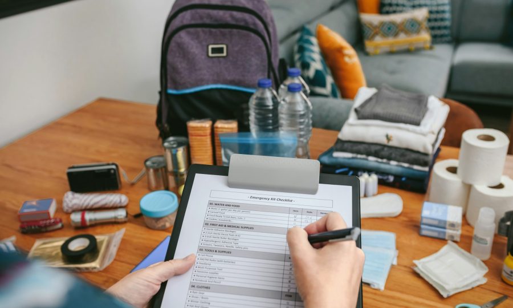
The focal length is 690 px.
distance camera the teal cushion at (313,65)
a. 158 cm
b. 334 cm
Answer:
b.
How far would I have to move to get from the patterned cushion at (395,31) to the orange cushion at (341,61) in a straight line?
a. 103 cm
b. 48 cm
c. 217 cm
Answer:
a.
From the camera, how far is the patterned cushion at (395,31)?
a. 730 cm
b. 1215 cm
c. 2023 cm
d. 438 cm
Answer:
d.
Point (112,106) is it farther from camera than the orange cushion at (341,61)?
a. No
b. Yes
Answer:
a.
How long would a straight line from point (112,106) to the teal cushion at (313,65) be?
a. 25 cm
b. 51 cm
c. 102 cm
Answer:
c.
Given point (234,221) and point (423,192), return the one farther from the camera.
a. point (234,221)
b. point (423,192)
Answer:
b.
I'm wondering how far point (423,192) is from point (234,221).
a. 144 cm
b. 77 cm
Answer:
b.
